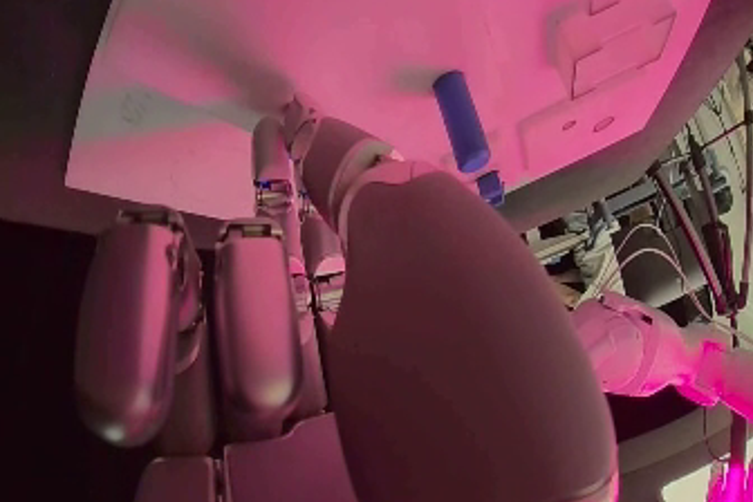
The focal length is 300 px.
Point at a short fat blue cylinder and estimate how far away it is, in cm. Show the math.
Position in the image: (458, 108)
Opposite edges: (446, 75), (477, 168)
Span in the image = √((477 - 446)² + (168 - 75)²) = 98 px
True span ≈ 4.0 cm
Distance from the camera = focal length × true span / span in the image = 300 × 4.0 / 98 = 12.2 cm
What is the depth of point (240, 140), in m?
0.153
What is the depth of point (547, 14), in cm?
12.1
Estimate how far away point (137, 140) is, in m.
0.124
